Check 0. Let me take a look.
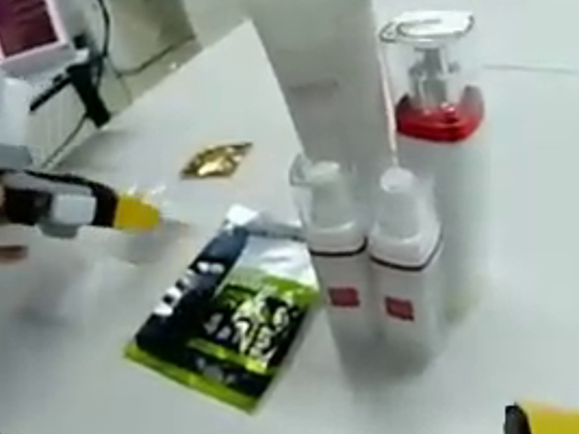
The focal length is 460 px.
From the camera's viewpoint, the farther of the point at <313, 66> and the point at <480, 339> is the point at <480, 339>.
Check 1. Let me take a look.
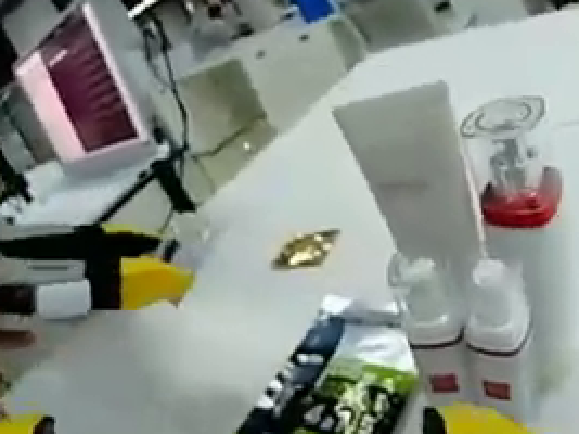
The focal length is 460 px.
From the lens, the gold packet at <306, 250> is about 50.4cm away.
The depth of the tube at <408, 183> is 22.3cm.
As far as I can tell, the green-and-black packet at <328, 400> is 30.7cm from the camera.
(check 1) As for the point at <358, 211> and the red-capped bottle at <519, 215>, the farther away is the point at <358, 211>.
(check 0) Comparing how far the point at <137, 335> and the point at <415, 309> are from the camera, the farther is the point at <137, 335>.
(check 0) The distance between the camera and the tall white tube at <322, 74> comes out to 20.9cm.
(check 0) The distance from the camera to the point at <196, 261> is 36.2cm.
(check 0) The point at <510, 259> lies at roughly 28.3cm from the camera.
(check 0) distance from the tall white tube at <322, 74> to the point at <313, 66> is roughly 0.6cm
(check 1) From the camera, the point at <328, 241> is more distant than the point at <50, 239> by 21.6cm.
